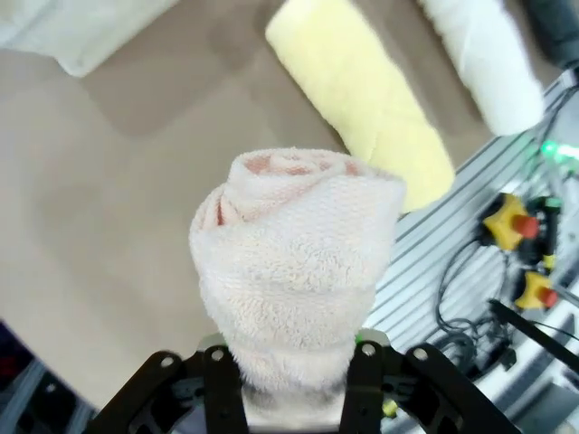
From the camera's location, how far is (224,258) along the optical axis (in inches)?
3.44

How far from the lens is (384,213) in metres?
0.088

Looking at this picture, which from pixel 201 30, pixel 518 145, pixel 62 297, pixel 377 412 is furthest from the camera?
pixel 518 145

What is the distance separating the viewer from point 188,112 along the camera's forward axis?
0.950 feet

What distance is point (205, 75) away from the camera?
0.283m

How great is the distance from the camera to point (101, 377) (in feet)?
1.143

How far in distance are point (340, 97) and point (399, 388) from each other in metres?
0.218

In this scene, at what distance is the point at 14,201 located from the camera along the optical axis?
0.274m

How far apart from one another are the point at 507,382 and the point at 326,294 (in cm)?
90.3

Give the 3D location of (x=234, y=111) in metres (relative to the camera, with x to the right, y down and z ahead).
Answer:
(-0.051, -0.105, 0.297)

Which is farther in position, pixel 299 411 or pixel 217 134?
pixel 217 134

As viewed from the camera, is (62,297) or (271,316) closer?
(271,316)

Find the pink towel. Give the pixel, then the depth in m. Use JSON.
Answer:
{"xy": [298, 262], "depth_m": 0.084}

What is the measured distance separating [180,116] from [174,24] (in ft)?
0.306

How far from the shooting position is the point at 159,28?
261 millimetres

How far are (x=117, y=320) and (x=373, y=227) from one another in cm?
34.9

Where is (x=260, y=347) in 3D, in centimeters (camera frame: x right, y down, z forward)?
(-0.9, 3.8, 9.4)

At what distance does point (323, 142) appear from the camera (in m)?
0.320
